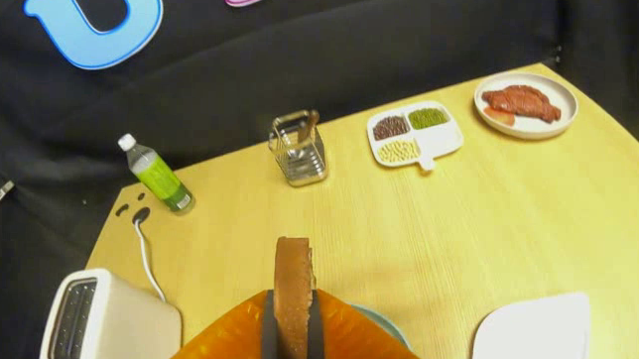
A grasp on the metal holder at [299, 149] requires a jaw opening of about 8.6 centimeters.
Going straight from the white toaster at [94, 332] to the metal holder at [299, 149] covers 42.1 centimeters.
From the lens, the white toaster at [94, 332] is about 24.7 centimeters away.
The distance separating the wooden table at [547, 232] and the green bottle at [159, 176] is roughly 63.5 centimeters.
